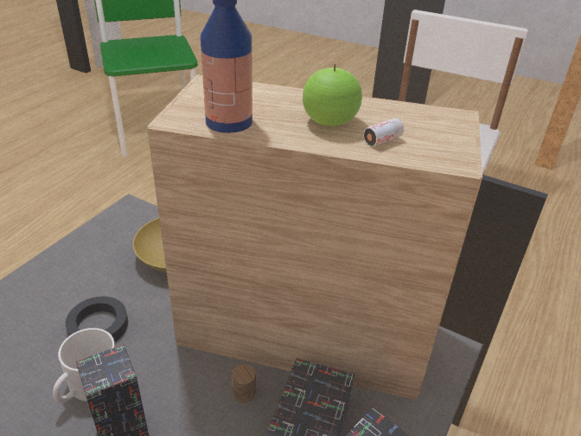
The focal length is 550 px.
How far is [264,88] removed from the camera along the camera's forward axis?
2.882 ft

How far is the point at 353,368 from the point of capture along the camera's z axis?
3.137 ft

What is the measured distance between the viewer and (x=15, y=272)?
117.8 centimetres

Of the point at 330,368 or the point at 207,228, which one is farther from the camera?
the point at 330,368

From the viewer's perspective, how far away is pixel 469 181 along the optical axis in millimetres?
693

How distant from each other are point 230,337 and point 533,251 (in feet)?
5.733

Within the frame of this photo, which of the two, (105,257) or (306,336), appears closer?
(306,336)

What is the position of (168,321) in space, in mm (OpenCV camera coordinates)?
(-241, 203, 1084)

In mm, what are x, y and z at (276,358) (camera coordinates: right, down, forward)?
(-26, 251, 990)

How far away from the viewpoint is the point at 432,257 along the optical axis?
775 millimetres

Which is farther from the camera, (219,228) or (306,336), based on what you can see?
(306,336)

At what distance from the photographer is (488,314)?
138.9 cm

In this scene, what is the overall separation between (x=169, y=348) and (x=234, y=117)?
0.499 meters

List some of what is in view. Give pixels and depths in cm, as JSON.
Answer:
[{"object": "battery", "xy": [383, 131], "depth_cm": 73.2}, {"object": "box", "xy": [113, 394], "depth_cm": 76.9}, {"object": "cylinder", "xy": [244, 383], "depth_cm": 91.3}, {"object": "bottle", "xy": [226, 69], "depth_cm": 70.4}]

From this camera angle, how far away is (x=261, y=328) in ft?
3.121

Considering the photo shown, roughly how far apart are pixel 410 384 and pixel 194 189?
0.491 metres

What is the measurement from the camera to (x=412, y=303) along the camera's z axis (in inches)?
32.85

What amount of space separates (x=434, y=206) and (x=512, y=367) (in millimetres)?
1345
